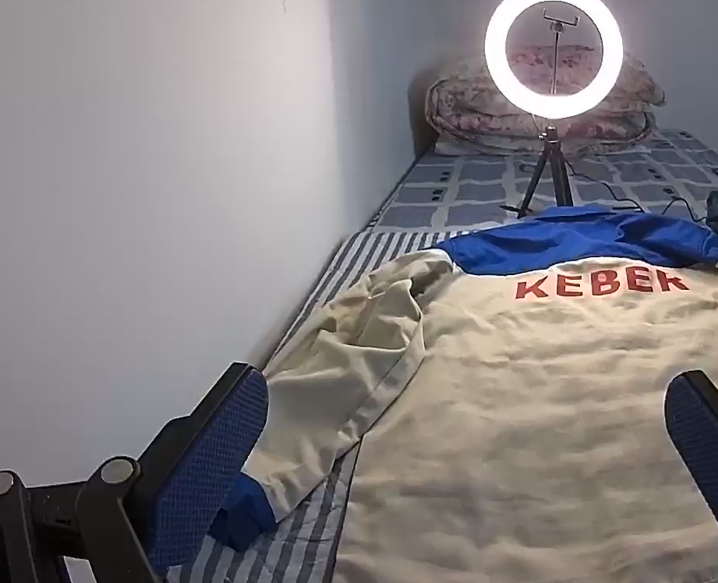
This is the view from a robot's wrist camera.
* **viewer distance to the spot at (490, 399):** 52.7 cm
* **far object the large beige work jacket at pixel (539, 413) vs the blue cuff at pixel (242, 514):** the large beige work jacket
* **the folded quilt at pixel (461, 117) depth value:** 144.9 cm
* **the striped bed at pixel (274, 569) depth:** 37.7 cm
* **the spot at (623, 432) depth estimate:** 42.9 cm
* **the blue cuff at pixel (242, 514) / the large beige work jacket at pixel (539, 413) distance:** 32.7 cm
